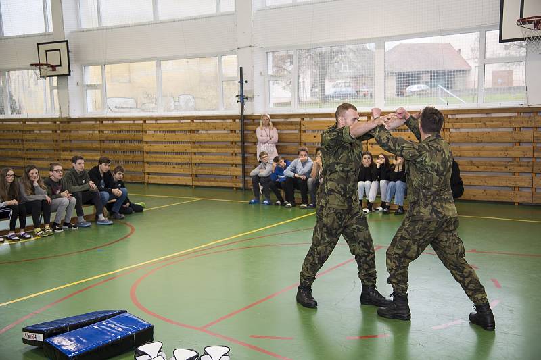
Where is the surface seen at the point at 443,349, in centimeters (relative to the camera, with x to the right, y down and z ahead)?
(139, 136, 423)

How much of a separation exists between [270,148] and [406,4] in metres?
4.82

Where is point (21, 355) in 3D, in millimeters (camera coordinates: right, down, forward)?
(-2065, 1457, 4363)

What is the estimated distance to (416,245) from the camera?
461cm

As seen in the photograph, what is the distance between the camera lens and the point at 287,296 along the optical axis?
18.4 feet

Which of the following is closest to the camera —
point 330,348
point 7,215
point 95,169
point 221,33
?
point 330,348

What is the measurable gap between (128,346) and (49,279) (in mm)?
2678

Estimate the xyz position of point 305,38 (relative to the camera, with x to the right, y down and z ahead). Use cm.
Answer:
(92, -374, 1393)

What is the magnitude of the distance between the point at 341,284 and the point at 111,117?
43.5 feet

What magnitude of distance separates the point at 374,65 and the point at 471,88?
2391 millimetres

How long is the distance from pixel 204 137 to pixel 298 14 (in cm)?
441

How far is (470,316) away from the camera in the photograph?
4797 mm

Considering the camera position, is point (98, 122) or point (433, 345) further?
point (98, 122)

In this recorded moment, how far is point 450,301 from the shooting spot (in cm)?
538

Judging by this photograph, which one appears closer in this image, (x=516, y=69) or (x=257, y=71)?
(x=516, y=69)

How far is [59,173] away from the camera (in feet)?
31.4

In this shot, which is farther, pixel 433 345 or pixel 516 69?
pixel 516 69

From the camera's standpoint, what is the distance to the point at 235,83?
50.0 ft

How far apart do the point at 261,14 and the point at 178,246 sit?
8.58 m

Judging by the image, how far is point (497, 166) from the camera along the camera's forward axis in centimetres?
1170

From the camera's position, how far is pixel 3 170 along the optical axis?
29.1 feet

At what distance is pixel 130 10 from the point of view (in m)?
16.8

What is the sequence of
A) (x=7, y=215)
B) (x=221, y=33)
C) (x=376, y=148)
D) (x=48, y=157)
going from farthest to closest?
1. (x=48, y=157)
2. (x=221, y=33)
3. (x=376, y=148)
4. (x=7, y=215)
